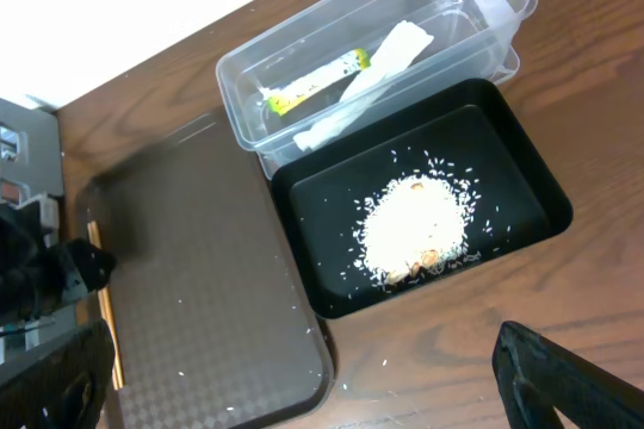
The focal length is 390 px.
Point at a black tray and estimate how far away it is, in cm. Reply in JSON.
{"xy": [459, 125], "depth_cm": 44.5}
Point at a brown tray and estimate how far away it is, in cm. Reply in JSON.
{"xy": [228, 367], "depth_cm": 46.0}
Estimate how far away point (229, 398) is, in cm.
45.0
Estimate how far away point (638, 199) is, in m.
0.374
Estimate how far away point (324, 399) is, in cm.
41.4
